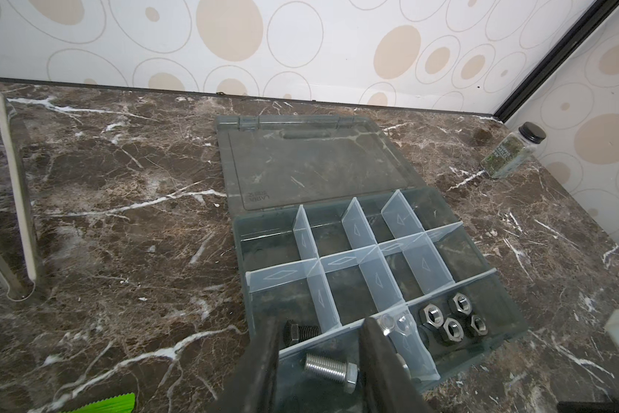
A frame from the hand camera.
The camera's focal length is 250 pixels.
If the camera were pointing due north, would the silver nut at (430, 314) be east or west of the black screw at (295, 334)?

east

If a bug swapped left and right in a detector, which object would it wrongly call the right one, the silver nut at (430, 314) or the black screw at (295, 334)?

the black screw

